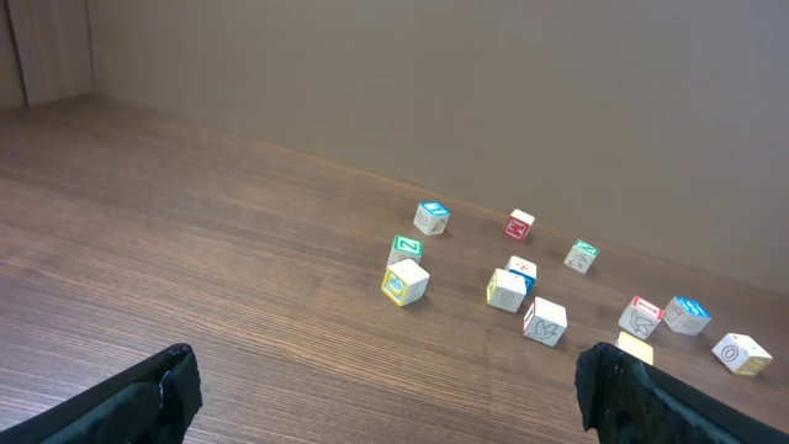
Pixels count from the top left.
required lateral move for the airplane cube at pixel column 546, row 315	right
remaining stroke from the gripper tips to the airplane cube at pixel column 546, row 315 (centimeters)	22.9
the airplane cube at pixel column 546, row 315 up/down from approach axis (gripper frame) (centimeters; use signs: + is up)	-17.1
